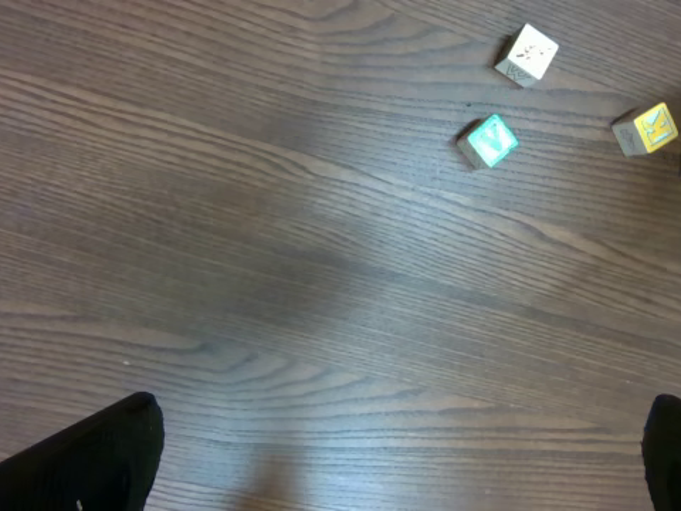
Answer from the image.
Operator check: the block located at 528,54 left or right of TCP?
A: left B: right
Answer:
B
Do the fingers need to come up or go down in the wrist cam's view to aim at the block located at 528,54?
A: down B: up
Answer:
B
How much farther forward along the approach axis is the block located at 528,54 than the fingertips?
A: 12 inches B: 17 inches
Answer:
A
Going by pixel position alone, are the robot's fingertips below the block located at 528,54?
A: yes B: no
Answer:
A
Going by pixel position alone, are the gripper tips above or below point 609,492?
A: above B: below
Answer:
A
